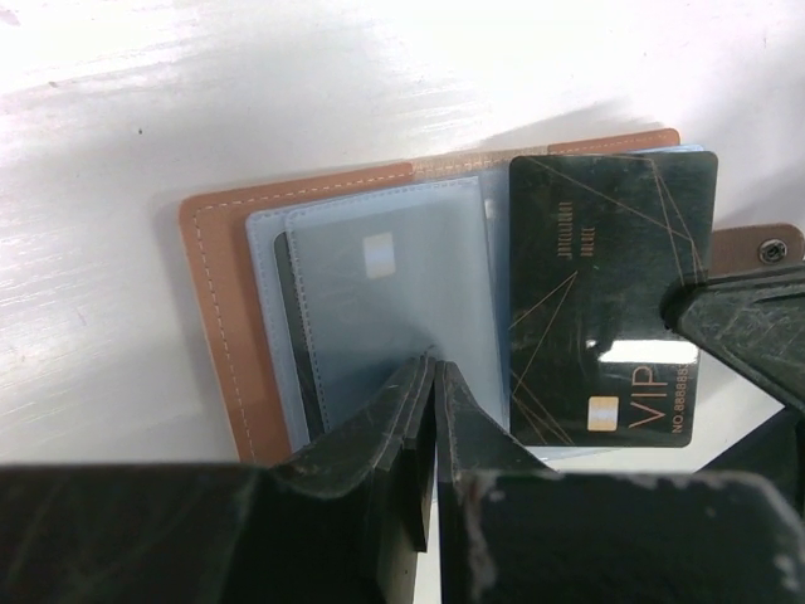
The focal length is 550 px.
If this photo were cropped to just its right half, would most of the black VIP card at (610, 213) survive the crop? Yes
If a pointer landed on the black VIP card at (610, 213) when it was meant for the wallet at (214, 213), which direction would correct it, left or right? Left
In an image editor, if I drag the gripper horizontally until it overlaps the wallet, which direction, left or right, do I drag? Left
